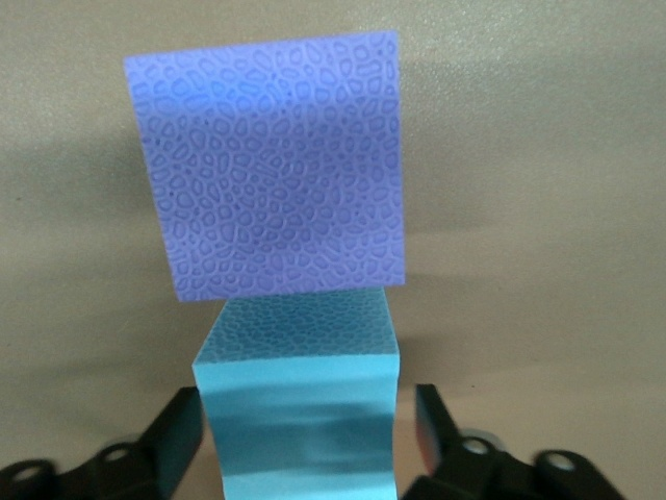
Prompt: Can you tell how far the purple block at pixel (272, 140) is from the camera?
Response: Around 8.8 cm.

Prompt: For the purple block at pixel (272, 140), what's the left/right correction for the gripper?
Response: It's 0.4 cm left.

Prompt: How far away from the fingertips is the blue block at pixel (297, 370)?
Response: 5.5 cm.

